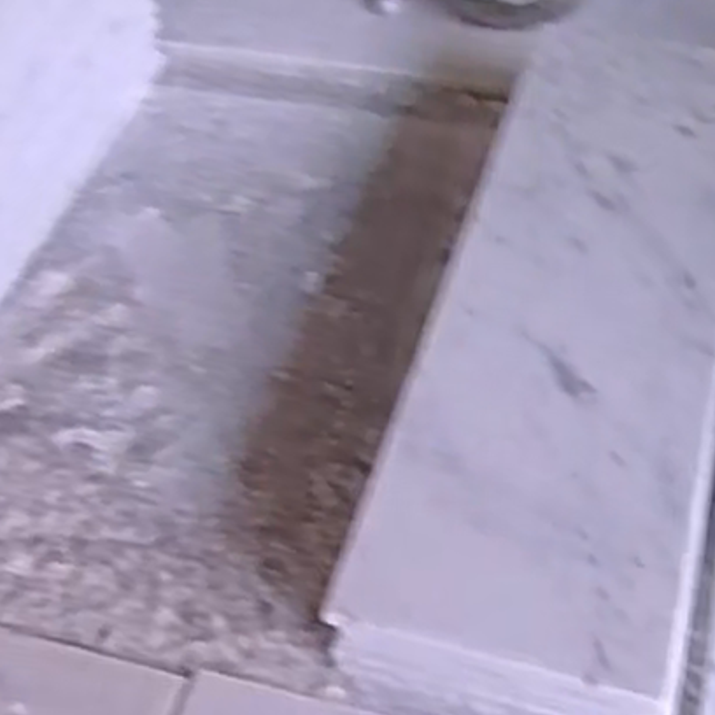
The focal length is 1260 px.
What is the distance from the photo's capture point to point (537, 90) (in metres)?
0.798

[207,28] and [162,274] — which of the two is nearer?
[162,274]

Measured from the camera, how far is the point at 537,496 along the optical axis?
1.979 feet

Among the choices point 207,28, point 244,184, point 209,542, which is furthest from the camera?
point 207,28

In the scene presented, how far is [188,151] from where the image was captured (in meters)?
0.896

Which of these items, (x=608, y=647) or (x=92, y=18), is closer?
(x=608, y=647)

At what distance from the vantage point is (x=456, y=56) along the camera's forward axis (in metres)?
0.930

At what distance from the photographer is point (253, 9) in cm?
100.0

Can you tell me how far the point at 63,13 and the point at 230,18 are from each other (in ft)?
0.748

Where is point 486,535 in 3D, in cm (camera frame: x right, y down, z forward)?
(6.0, 8.3, 59.3)

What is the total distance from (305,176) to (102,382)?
8.62 inches

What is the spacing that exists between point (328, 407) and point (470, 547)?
0.183 meters

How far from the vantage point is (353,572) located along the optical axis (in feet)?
1.913

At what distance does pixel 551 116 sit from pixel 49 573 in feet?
1.310

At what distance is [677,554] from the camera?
580 millimetres

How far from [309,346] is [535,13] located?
31.6 cm

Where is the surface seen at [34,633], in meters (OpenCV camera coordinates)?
(-0.163, 0.139, 0.653)

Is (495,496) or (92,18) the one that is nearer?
(495,496)

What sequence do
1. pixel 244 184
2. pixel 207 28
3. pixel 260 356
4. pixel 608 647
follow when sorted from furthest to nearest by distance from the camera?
pixel 207 28 > pixel 244 184 > pixel 260 356 > pixel 608 647

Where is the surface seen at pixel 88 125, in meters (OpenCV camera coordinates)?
(-0.184, -0.159, 0.862)

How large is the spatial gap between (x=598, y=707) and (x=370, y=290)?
0.336 meters

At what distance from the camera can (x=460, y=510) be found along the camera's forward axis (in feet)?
1.972

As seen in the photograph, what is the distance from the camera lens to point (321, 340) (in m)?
0.779
